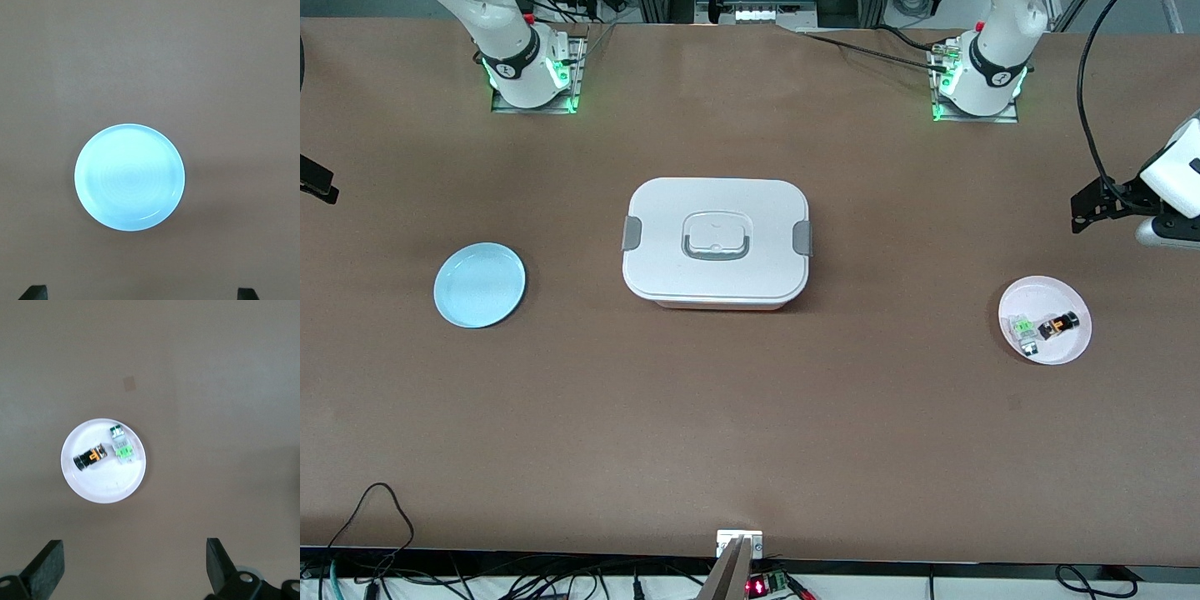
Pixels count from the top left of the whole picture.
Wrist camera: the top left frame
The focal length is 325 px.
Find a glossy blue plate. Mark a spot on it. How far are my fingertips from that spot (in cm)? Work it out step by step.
Where the fingertips would meet: pixel (145, 295), depth ≈ 16.4 cm
Glossy blue plate: pixel (129, 177), depth ≈ 55.7 cm
Forward = object depth - fingertip depth = 55.7 - 16.4 = 39.3 cm
Right of the fingertips ≈ -5.2 cm
Down from the fingertips ≈ -6.0 cm
Distance = √(forward² + right² + down²) = √(39.3² + (-5.2)² + (-6.0)²) = 40.1 cm
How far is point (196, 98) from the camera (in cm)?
53.9
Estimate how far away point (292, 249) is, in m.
0.604
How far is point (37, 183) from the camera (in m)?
0.554
